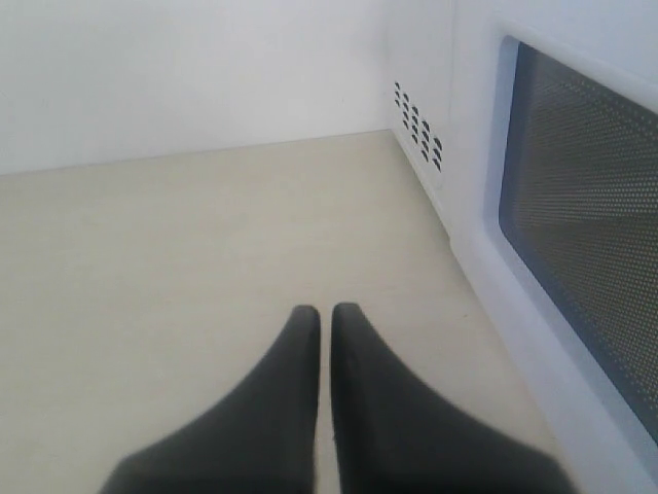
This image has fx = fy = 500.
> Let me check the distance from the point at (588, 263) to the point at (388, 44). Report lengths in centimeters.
41.0 centimeters.
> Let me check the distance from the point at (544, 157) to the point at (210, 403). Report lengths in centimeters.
25.5 centimeters.
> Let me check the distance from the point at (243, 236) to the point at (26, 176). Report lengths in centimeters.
33.0 centimeters.
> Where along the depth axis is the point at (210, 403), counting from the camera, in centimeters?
33.0 centimeters.
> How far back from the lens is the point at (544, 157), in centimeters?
29.0 centimeters.
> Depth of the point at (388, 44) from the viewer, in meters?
0.594 meters.
